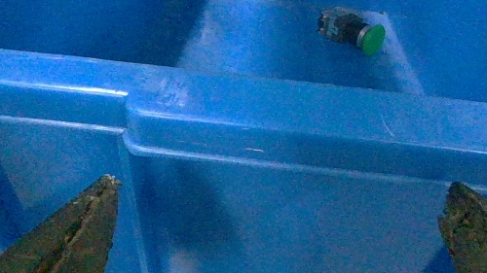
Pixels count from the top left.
Give the horizontal offset in the image from the fingertips to the green button at <374, 37>.
Options: left 0.138 meters | right 0.138 meters
Answer:
right 0.138 meters
After going 0.27 meters forward, am I still short of the green button at <374, 37>?
Options: No | Yes
Answer:
Yes
